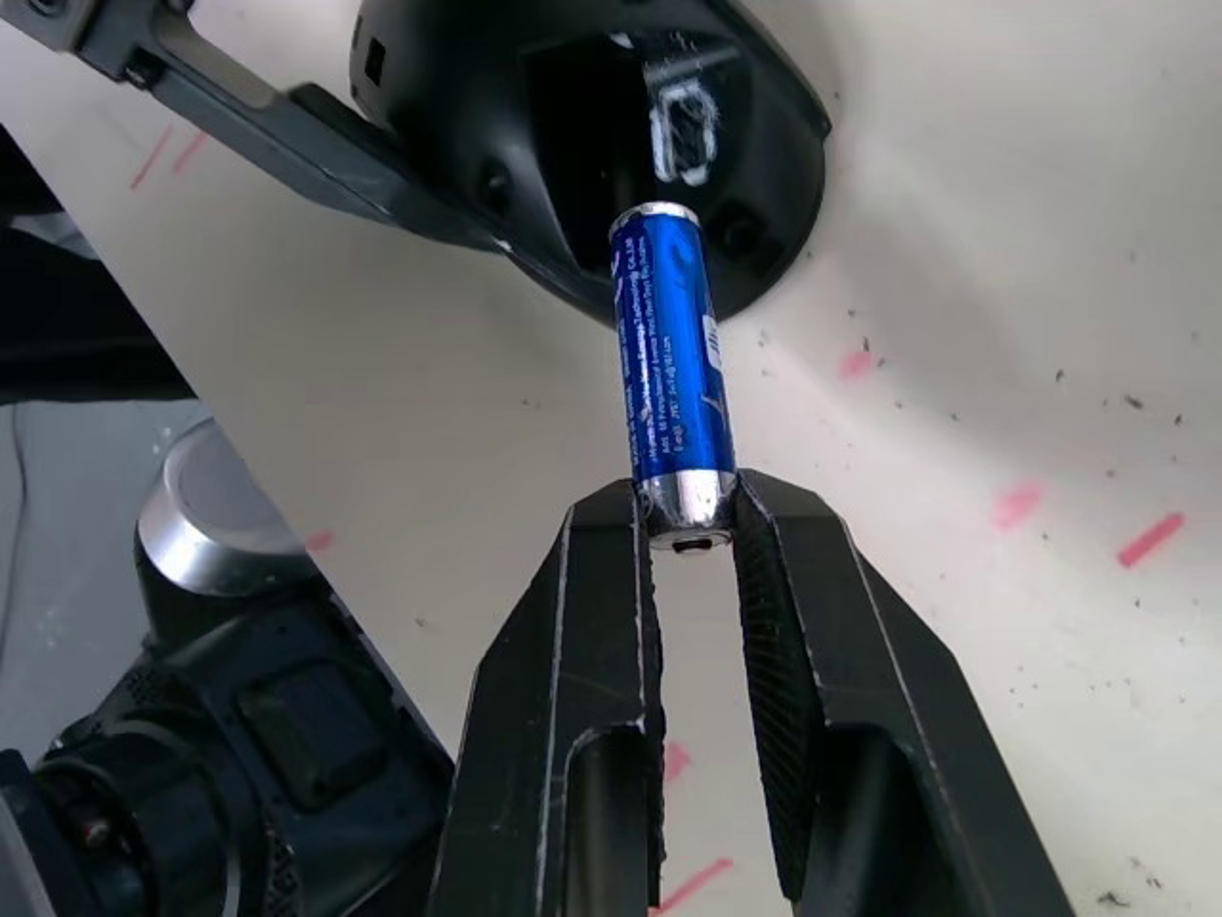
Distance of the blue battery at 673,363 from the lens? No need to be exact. Approximately 4 in.
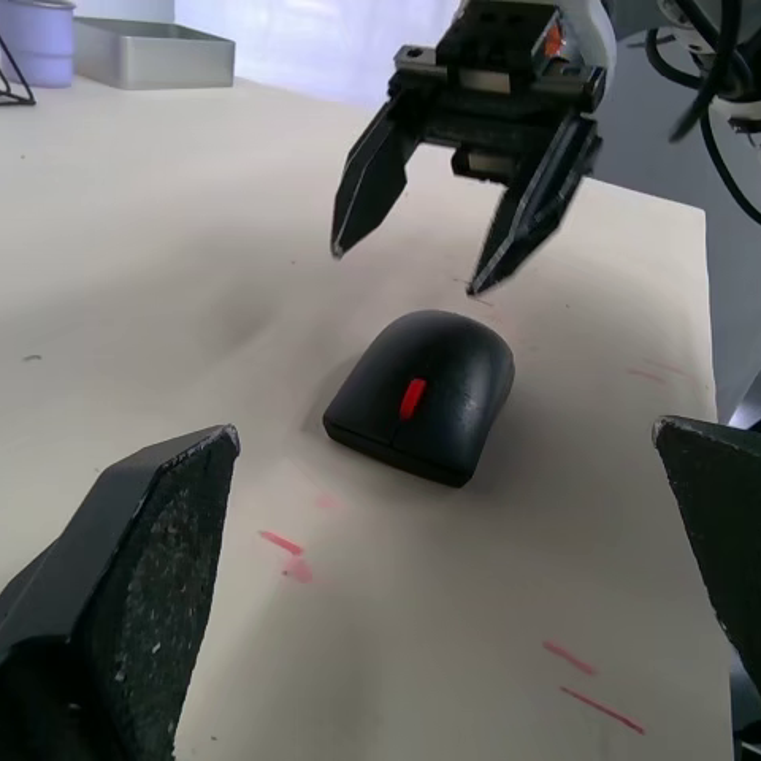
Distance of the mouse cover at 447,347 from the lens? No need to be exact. Approximately 10 in.
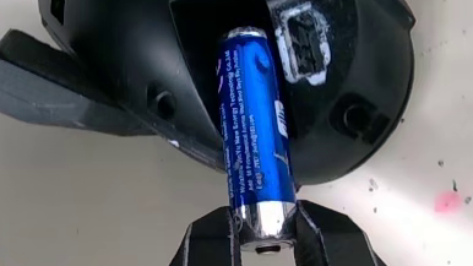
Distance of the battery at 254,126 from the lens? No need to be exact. Approximately 4 in.
